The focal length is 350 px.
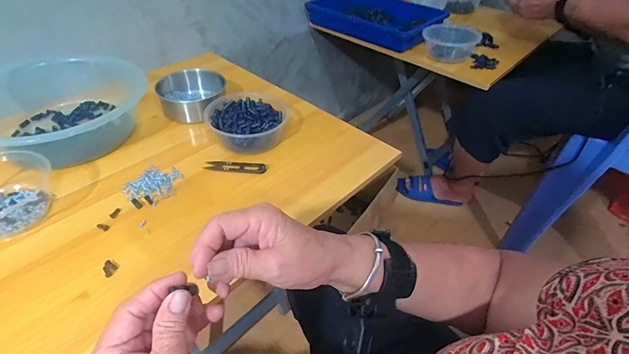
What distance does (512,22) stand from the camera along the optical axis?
0.749 metres

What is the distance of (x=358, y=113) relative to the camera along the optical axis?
4.449ft

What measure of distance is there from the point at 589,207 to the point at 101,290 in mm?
1222

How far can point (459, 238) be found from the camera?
3.499 ft

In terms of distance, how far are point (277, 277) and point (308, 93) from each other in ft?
3.175

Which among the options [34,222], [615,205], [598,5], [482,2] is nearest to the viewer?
[34,222]

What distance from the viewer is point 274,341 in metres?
0.831

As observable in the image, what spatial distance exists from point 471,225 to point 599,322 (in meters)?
0.926

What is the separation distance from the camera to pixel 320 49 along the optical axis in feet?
3.678

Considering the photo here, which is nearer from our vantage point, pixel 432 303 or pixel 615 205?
pixel 432 303

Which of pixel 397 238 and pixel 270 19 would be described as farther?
pixel 397 238

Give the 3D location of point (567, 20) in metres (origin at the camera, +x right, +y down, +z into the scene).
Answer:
(0.441, -0.273, 0.620)

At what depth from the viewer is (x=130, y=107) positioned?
655mm

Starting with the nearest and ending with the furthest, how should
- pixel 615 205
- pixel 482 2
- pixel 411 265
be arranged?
pixel 411 265 < pixel 482 2 < pixel 615 205

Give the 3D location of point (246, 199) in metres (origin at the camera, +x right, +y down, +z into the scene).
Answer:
(-0.101, 0.034, 0.518)

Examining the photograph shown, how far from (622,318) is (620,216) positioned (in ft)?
3.573

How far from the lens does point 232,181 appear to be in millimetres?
538

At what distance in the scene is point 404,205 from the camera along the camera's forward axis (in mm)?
1101

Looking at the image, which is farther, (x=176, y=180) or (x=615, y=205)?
(x=615, y=205)

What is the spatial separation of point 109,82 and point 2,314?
44.5 centimetres

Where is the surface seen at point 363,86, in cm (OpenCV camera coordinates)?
(17.9, -32.9, 128.2)

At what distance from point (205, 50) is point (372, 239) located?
71.7cm

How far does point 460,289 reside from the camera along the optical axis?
317 millimetres
